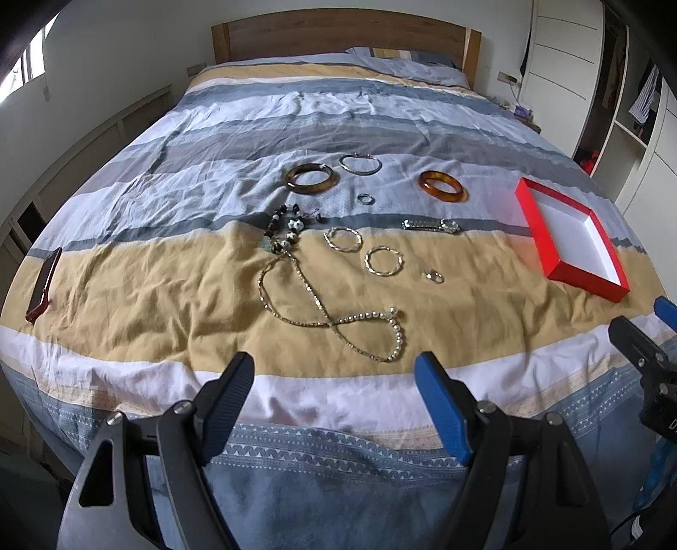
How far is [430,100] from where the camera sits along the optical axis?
30.52 inches

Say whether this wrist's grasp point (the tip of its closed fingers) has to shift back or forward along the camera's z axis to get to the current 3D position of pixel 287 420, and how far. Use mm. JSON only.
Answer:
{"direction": "forward", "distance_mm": 48}

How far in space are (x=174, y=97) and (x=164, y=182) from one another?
1863 millimetres

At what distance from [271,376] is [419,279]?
16.5 centimetres

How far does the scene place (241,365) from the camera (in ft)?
0.32

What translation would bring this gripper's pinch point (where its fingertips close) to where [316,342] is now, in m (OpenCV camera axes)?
(-0.015, 0.013, 0.080)

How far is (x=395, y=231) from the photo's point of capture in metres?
0.29

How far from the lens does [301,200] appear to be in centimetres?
33.0

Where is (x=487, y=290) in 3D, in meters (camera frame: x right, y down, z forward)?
(0.159, 0.005, 0.238)

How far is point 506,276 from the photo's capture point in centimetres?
25.7

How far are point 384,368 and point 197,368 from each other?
0.536 feet

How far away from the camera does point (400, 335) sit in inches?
8.40

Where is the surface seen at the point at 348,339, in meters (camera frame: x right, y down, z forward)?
(0.011, 0.045, 0.211)

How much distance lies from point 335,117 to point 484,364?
60.3 cm

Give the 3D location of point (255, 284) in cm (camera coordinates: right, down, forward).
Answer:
(-7.7, 0.0, 24.1)

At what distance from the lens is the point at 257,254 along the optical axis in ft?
0.87

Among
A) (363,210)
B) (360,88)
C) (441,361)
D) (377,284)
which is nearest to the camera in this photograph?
(441,361)

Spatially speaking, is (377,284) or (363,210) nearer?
(377,284)

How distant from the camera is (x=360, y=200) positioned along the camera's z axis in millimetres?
329

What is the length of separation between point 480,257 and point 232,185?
1.151 ft

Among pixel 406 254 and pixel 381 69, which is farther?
pixel 381 69

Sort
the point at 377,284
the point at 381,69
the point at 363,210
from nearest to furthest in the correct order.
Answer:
the point at 377,284
the point at 363,210
the point at 381,69

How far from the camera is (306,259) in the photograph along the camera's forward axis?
26.8 centimetres

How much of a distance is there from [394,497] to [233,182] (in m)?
0.41

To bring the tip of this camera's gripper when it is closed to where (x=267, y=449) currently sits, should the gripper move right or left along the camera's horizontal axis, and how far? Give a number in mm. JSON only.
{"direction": "left", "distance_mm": 44}

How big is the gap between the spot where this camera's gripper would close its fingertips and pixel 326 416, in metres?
0.08

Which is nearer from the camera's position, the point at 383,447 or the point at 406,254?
the point at 383,447
